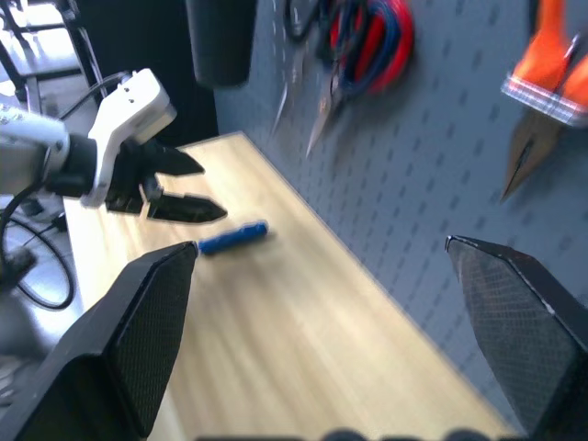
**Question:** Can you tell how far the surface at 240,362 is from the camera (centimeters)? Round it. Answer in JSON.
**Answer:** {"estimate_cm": 33}

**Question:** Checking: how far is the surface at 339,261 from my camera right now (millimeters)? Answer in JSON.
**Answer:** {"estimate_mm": 422}

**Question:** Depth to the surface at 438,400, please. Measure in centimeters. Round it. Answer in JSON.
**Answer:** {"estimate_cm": 31}

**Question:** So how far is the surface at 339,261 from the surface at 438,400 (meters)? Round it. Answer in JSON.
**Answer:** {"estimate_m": 0.17}

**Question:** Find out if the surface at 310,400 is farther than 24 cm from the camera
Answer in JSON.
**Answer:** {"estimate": true}

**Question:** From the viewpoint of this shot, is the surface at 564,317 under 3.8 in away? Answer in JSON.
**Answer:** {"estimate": true}

